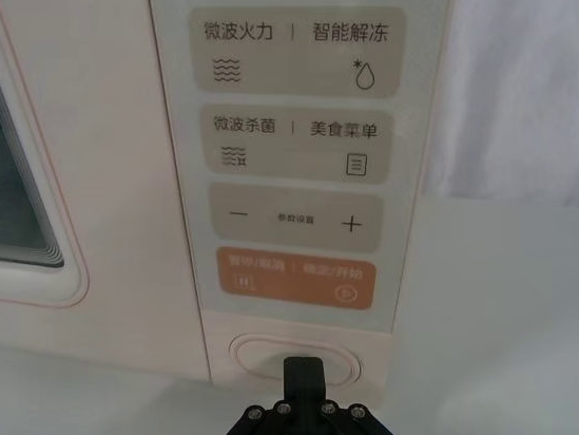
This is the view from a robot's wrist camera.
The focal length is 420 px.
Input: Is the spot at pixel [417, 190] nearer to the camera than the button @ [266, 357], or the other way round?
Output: spot at pixel [417, 190]
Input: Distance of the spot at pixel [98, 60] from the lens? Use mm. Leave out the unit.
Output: 125
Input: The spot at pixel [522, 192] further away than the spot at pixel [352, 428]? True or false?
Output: true
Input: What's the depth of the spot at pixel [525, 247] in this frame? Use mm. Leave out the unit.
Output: 324
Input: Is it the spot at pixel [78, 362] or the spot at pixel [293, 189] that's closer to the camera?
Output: spot at pixel [293, 189]
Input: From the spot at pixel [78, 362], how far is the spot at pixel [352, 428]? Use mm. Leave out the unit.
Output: 167
